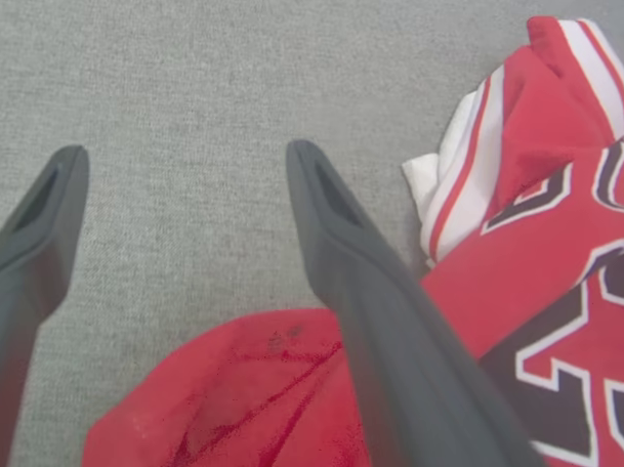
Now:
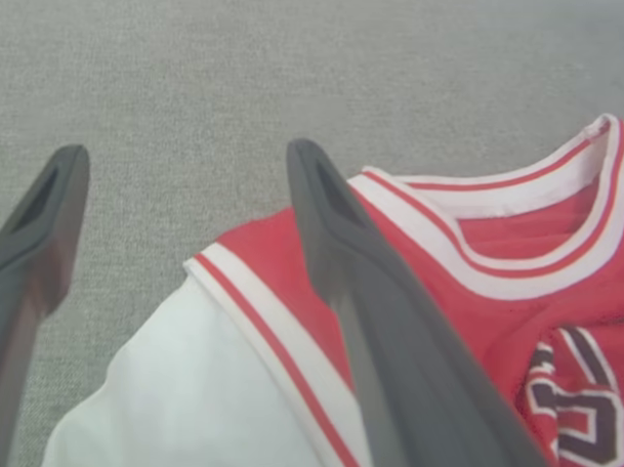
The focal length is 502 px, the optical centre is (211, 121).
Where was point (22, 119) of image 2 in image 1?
out of view
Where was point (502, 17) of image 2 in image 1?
out of view
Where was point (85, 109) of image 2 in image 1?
out of view
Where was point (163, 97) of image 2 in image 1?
out of view
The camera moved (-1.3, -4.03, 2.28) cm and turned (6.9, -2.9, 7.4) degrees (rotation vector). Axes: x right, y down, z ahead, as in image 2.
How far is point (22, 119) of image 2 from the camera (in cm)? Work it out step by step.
In image 1: out of view, so can't triangulate
Depth by eye ≈ 26.6 cm
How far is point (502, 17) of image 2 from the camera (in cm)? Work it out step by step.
In image 1: out of view, so can't triangulate
Depth by eye ≈ 39.2 cm
